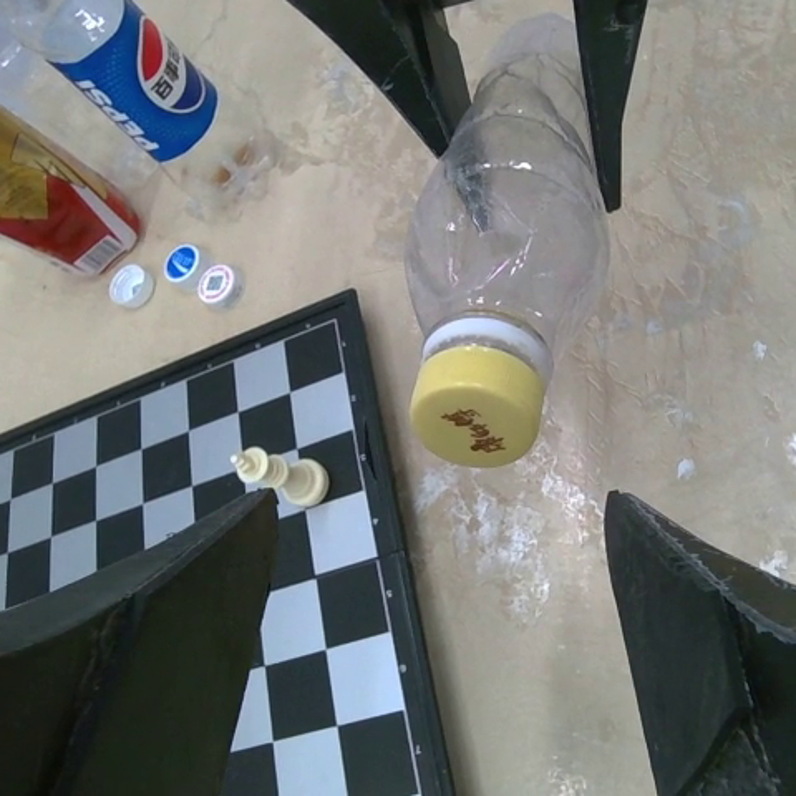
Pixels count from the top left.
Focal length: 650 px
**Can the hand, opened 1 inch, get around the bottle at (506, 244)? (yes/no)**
no

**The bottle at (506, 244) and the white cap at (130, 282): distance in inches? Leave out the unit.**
15.9

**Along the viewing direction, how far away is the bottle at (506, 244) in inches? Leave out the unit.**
6.1

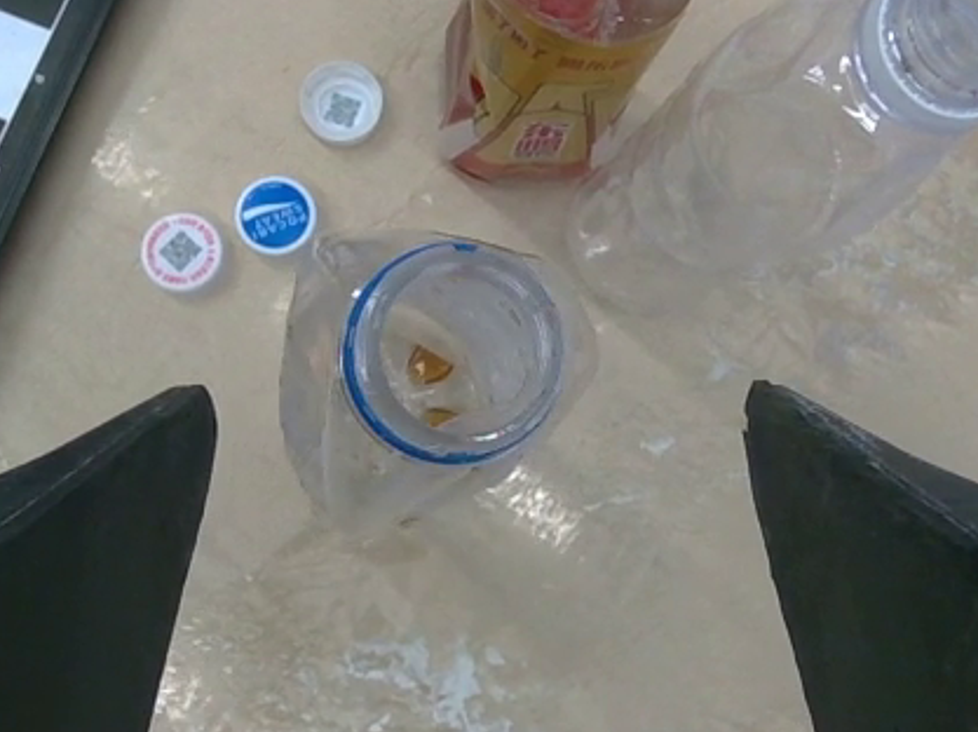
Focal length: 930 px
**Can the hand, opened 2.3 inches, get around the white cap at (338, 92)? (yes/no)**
yes

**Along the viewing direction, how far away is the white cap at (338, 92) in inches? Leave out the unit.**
13.5

